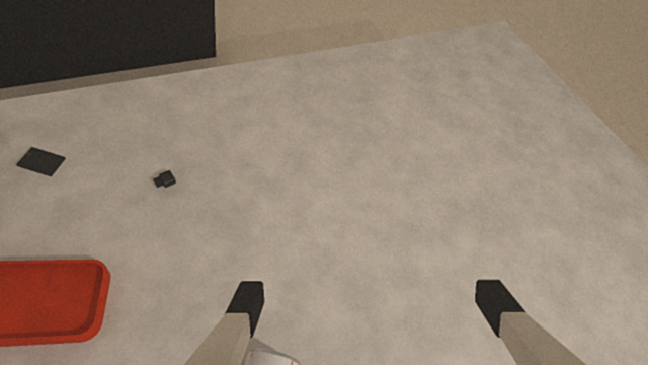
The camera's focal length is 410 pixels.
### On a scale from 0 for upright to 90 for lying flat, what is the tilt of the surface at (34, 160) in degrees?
90

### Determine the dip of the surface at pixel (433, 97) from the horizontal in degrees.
0

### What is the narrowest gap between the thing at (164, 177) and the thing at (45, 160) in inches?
5.3

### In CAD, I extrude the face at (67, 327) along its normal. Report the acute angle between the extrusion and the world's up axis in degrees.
0

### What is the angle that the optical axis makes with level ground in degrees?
55

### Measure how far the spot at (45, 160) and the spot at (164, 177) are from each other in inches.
6.8

